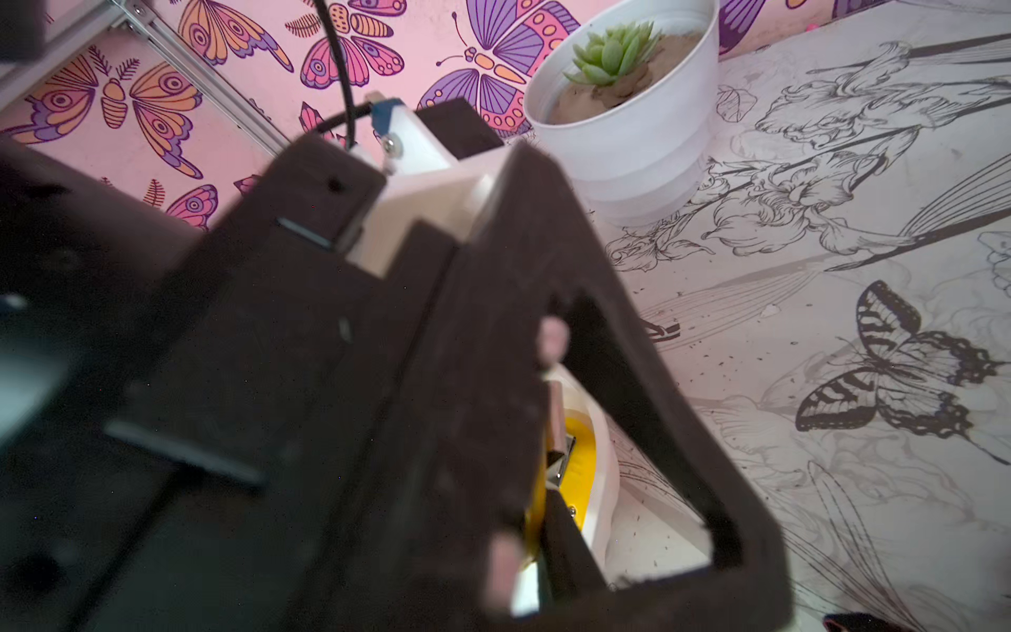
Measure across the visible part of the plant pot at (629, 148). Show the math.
True size ~ 12.7 cm
Edge pixels: (524, 110), (712, 113)
Size in the image = sqrt((712 - 524)**2 + (113 - 110)**2) = 188 px
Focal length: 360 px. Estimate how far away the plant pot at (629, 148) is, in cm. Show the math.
Depth = focal length * true size / size in the image = 360 * 12.7 / 188 = 24.3 cm
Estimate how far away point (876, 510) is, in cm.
15.8
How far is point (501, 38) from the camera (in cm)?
43.2
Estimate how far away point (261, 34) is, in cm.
53.0
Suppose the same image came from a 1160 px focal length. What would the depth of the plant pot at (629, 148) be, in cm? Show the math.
Depth = focal length * true size / size in the image = 1160 * 12.7 / 188 = 78.4 cm
